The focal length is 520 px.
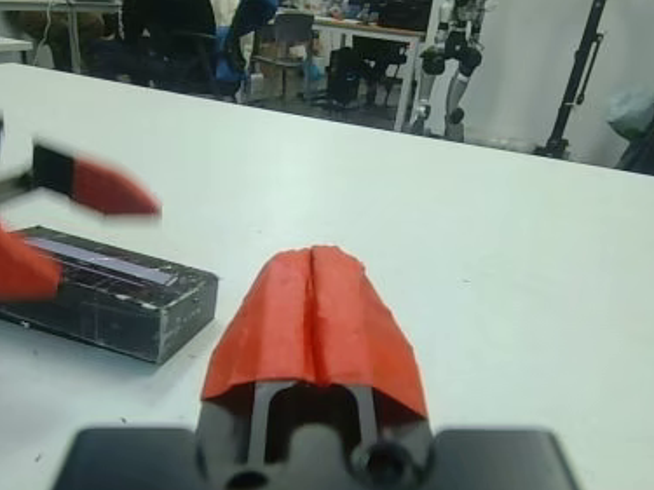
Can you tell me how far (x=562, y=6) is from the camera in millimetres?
2684

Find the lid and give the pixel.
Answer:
(89, 292)

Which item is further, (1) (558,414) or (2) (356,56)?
(2) (356,56)

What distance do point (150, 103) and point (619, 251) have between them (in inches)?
22.03

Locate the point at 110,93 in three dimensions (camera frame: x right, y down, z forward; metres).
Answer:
(-0.290, -0.201, 0.714)

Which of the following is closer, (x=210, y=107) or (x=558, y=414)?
(x=558, y=414)

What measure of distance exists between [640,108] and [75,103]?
7.971 feet

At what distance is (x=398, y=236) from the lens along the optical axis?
388mm

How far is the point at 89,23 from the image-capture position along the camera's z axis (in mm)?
2671

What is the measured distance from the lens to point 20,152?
466mm

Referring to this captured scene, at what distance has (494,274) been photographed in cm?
34.4

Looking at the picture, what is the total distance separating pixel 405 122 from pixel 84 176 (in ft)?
9.768

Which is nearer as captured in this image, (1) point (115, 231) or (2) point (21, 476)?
(2) point (21, 476)

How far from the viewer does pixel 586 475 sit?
195mm

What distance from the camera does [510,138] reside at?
2960mm

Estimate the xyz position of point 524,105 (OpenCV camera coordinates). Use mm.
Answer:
(1032, -722, 2887)

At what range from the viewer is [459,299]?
12.23 inches

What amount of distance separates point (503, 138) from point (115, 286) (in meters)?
2.998
